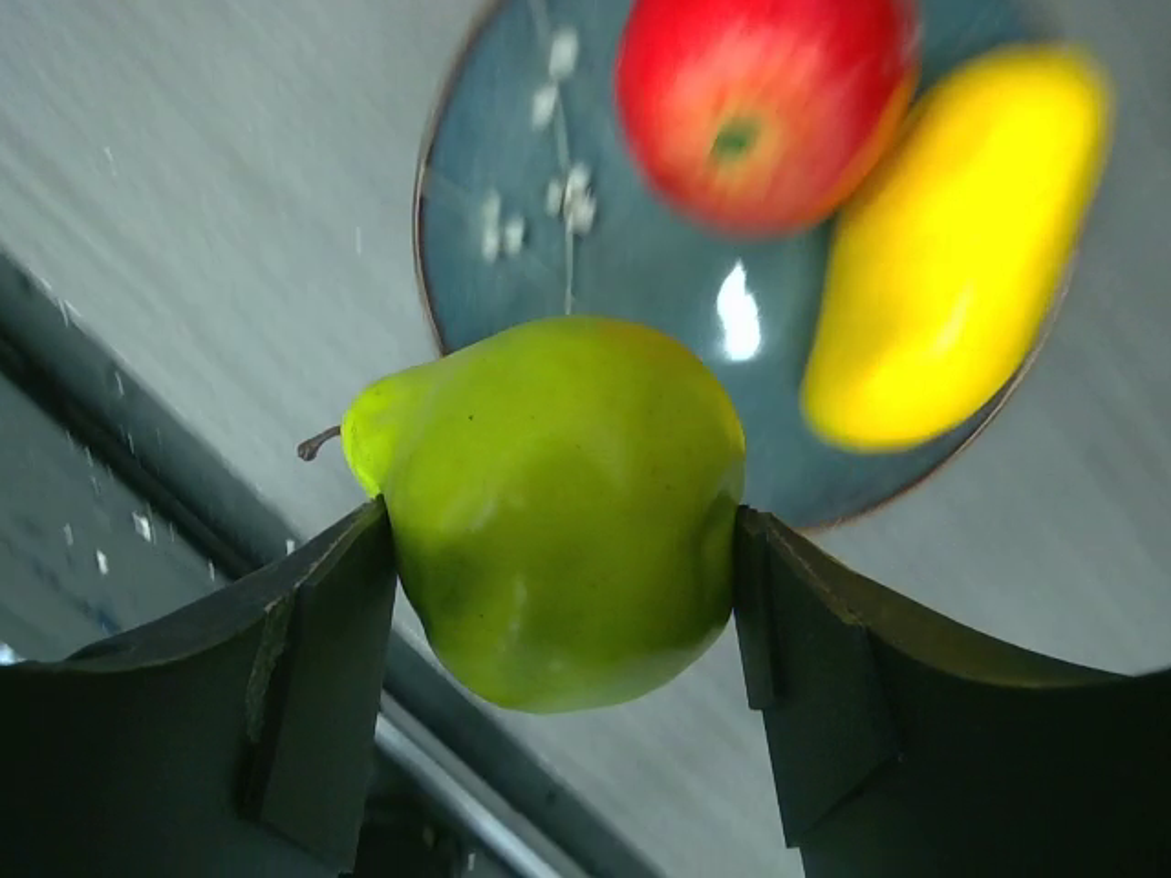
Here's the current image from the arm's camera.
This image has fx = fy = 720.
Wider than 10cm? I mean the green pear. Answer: No.
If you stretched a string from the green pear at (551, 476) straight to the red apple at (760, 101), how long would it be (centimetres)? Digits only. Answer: 11.1
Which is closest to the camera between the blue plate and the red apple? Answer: red apple
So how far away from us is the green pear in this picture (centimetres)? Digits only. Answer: 11.2
